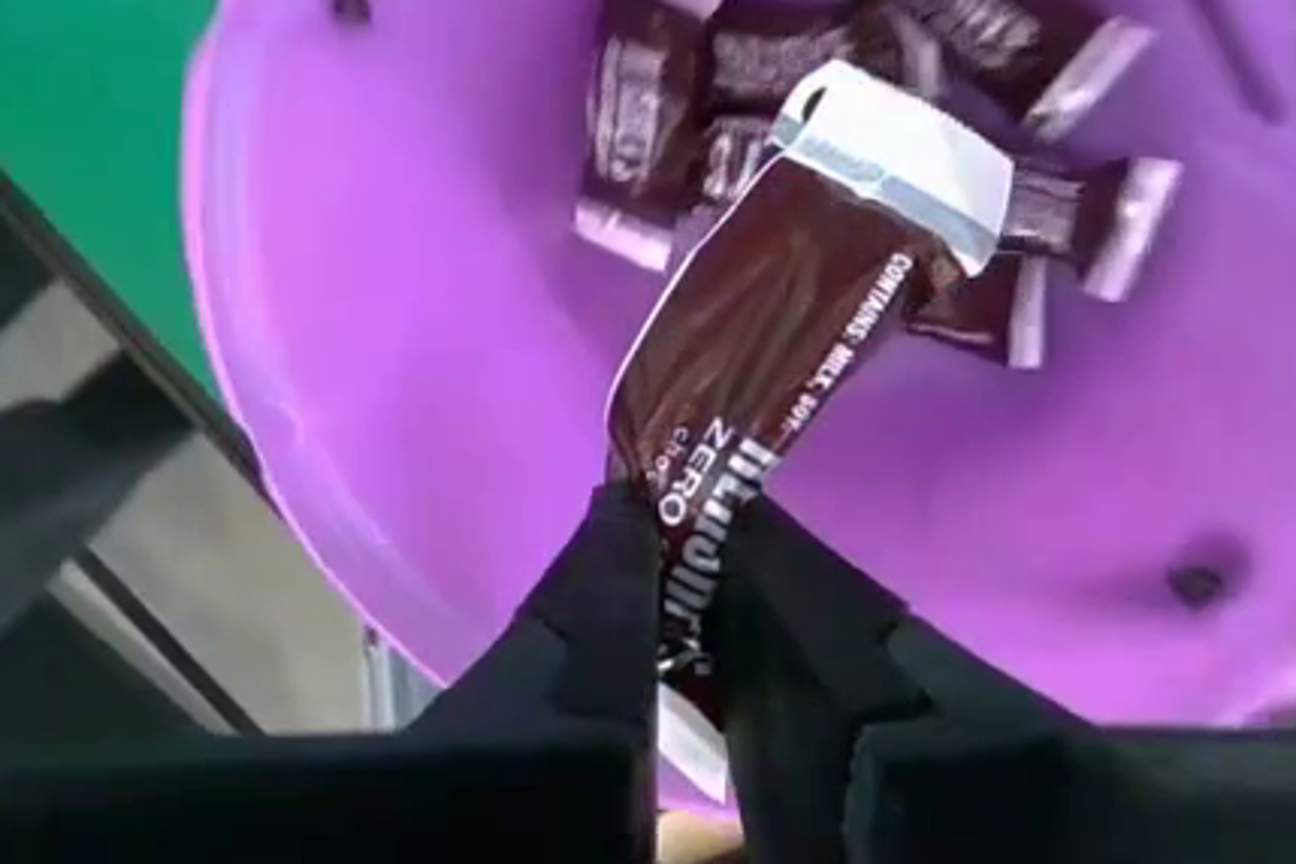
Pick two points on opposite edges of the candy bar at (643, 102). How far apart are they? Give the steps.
Real span ≈ 2.3 cm
Endpoints: (590, 95), (697, 110)
Apparent span = √((697 − 590)² + (110 − 95)²) = 108 px
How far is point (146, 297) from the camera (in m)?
0.352
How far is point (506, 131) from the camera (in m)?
0.196
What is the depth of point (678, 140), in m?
0.195
